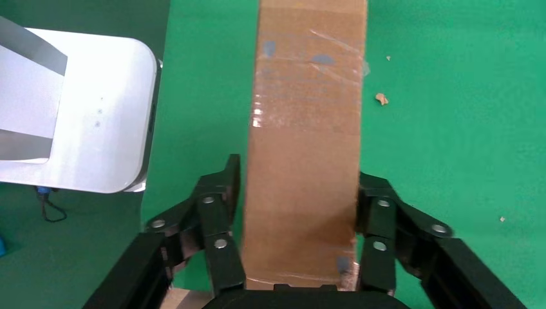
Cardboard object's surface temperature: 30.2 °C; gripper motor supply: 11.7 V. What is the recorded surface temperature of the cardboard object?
The recorded surface temperature of the cardboard object is 30.2 °C.

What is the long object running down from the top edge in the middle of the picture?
It is a long brown piece of cardboard, apparently a box, with clear tape on it.

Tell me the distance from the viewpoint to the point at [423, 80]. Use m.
0.316 m

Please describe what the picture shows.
A black gripper is positioned around a long brown cardboard object with clear tape on it, above a green surface, with a white and silver-grey object at the left.

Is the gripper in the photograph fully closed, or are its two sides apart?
The two sides of the gripper are apart.

